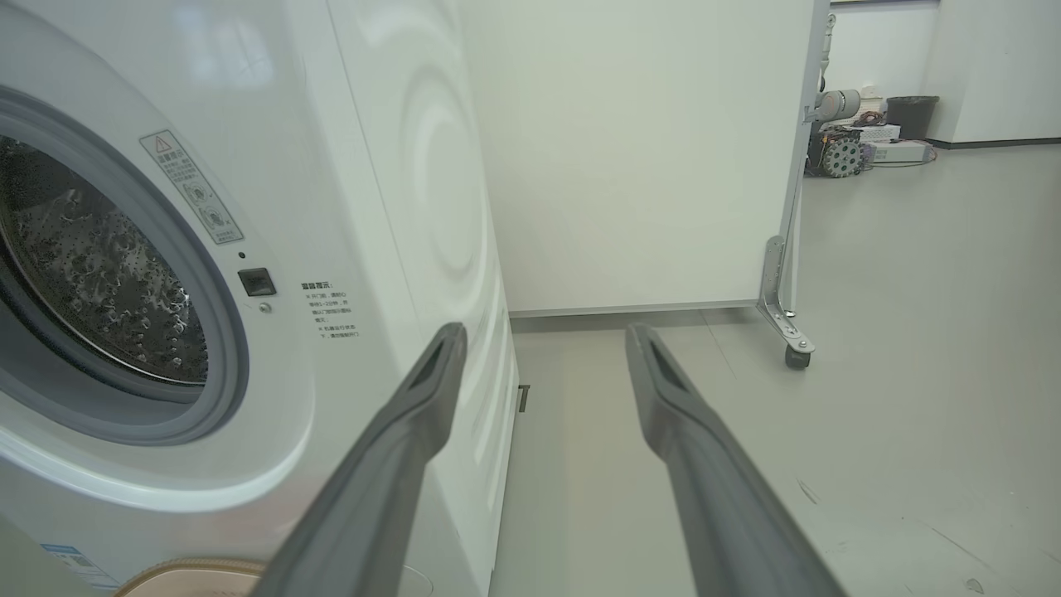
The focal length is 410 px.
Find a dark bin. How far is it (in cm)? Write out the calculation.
Position in the image: (912, 116)
Edge pixels: (885, 115), (931, 118)
Size in the image = sqrt((931 - 885)^2 + (118 - 115)^2) = 46 px
Physical size: about 28.0 cm
Depth = focal length * physical size / size in the image = 410 * 28.0 / 46 = 249.6 cm
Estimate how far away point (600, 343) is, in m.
0.99
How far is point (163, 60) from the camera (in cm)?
21.3
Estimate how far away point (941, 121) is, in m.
2.27
